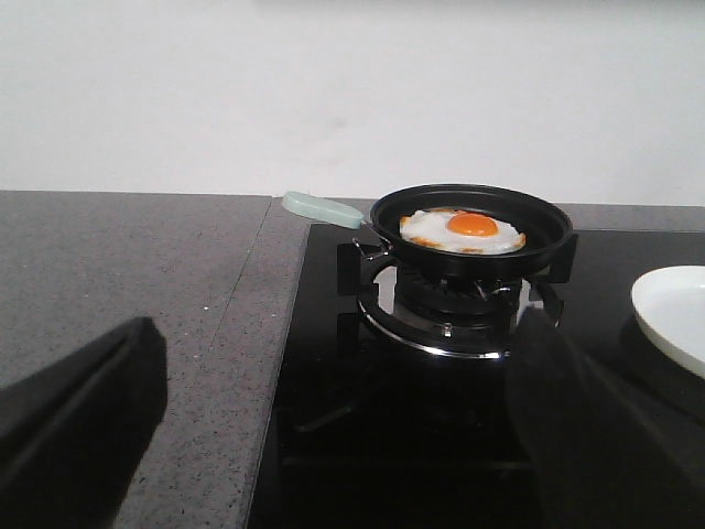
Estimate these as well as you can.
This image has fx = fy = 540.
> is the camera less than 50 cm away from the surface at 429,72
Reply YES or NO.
NO
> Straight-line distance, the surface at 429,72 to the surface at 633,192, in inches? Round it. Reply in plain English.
Straight-line distance, the surface at 429,72 to the surface at 633,192: 13 in.
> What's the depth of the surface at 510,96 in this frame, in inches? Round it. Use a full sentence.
Along the camera's viewing axis, the surface at 510,96 is 27 in out.
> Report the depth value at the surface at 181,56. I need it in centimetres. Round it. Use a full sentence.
From the viewpoint of this photo, the surface at 181,56 is 66 cm away.
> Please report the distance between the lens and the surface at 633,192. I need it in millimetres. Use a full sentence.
The camera is separated from the surface at 633,192 by 741 mm.
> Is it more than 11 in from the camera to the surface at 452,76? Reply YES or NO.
YES
